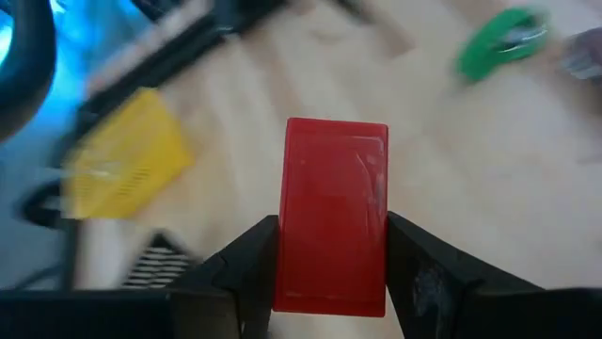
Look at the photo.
Prompt: How much further from the lens than point (307,199) is point (414,142), in millimetres? Reply in plain English.
Response: 174 mm behind.

Prompt: Can you tell how much farther the camera is from point (155,185) than from the red block seen at (334,212), in millimetres? Reply in plain English.
Response: Point (155,185) is 284 mm farther back.

Prompt: Give the depth of point (165,69) relative to the camera. Measure in millimetres. Reply in plain English.
Response: Approximately 483 mm.

Prompt: How far off is point (158,229) from whoever took this picture, in millimetres? Reply in plain English.
Response: The camera is 361 mm from point (158,229).

Prompt: i need the depth for point (311,84)
Measure in millimetres. Reply in plain English.
Response: 354 mm or so.

